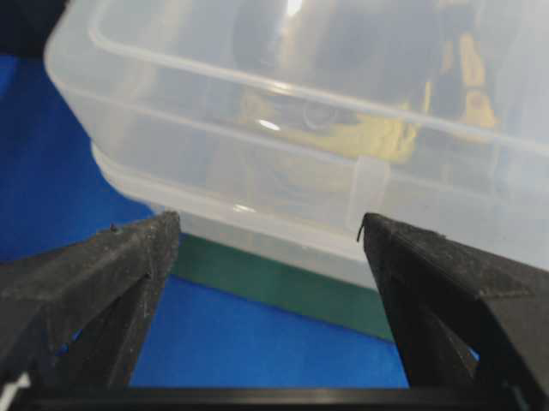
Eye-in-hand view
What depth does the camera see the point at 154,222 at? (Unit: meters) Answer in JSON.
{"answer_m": 0.148}
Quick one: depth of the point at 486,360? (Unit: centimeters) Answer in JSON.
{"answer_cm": 8.9}
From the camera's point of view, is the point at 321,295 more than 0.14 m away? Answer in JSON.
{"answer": true}
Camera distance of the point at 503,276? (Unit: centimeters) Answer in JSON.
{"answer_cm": 10.2}
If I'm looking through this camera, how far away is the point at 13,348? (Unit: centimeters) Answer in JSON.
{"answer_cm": 8.9}
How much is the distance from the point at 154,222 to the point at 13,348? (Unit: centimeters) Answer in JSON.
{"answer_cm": 6.3}
